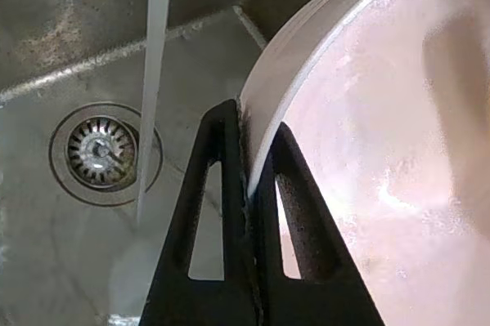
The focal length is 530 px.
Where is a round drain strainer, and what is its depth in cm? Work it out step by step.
Location: (93, 148)
Opposite edges: (92, 203), (95, 104)
Span in the image = sqrt((95 - 92)^2 + (203 - 104)^2) = 99 px
Actual span: about 11.1 cm
Distance from the camera = focal length * actual span / span in the image = 530 * 11.1 / 99 = 59.4 cm
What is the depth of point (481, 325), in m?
0.161
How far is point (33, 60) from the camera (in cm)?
54.1
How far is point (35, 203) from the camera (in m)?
0.537
